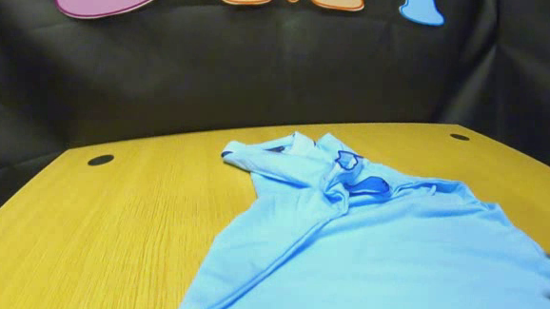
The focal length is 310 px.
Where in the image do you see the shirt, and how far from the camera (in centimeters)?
(356, 289), 21.1 centimeters

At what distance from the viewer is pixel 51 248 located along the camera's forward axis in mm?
252

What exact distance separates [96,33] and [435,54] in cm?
83.0

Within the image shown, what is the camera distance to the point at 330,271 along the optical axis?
23.3 cm

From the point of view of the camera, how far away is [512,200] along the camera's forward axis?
1.154ft

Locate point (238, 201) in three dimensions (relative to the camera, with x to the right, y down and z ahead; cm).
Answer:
(-4.4, 6.3, 35.8)

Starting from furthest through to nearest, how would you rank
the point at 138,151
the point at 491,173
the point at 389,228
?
the point at 138,151 → the point at 491,173 → the point at 389,228

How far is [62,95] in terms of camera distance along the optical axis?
561 millimetres

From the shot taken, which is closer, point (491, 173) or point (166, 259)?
point (166, 259)

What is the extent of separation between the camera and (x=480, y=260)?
22.9 cm

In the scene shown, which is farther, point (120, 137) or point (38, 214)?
point (120, 137)

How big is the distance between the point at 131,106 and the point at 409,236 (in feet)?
1.990

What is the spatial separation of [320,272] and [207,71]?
541 millimetres

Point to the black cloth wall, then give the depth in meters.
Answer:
(185, 70), 0.619 meters

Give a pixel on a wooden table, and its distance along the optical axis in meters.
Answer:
(51,242), 0.262 meters

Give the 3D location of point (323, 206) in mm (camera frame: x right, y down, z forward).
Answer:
(50, 60, 308)

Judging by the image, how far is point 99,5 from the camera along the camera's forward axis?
0.503 m

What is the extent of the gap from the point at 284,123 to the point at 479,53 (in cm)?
66.5

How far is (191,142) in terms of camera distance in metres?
0.605

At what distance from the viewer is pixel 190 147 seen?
1.874ft
